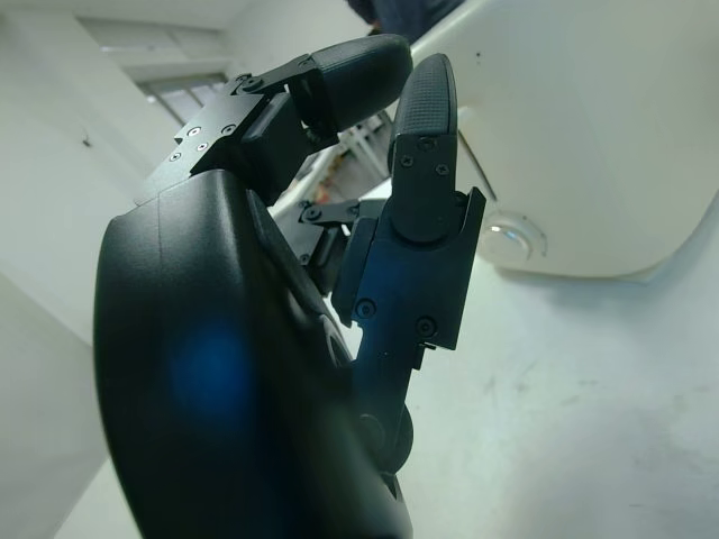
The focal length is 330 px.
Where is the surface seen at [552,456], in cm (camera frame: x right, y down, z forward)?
(9.7, 9.4, 16.0)

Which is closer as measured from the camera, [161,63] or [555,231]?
[555,231]

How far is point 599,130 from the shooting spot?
0.147 meters

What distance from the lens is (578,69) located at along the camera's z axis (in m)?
0.136

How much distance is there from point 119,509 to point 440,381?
15.51 inches

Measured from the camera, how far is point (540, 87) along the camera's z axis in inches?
5.67

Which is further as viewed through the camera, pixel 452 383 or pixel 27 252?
pixel 27 252

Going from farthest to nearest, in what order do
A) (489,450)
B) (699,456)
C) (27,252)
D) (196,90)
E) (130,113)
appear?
(196,90)
(130,113)
(27,252)
(489,450)
(699,456)

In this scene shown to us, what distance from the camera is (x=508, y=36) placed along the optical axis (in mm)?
137

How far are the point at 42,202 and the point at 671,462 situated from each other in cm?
308.1

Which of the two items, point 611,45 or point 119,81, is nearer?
point 611,45

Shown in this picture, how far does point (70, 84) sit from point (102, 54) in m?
0.568

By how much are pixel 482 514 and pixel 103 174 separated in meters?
3.327

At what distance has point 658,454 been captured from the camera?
0.137 metres

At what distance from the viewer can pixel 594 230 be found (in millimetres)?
175

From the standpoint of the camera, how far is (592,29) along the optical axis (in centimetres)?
12.8

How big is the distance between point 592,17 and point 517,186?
0.249ft

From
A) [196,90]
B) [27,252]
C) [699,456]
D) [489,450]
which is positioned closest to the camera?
[699,456]

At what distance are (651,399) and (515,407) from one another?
0.061 m

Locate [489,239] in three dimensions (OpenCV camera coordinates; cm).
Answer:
(8.5, -1.3, 20.5)

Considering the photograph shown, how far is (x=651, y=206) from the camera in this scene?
162 millimetres

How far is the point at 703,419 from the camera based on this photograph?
136mm

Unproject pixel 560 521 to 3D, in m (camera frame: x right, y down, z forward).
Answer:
(0.090, 0.113, 0.141)
